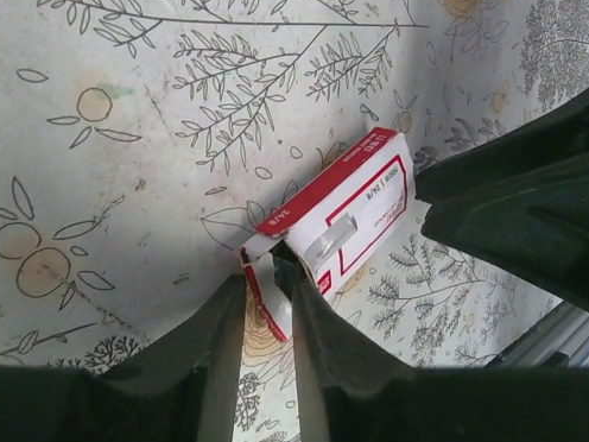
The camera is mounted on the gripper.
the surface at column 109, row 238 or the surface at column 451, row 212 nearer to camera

The surface at column 109, row 238 is closest.

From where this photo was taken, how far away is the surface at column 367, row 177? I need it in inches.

That's 6.4 inches.

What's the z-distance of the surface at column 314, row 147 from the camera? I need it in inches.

It's 6.4 inches away.

